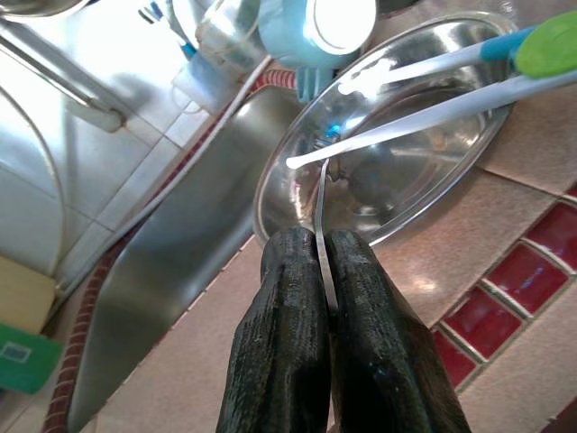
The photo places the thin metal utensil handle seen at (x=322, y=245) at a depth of 94mm.
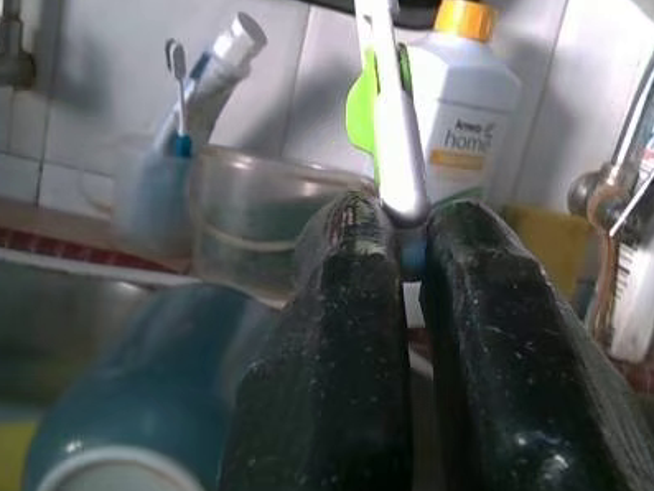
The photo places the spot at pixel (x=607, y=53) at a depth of 492mm.
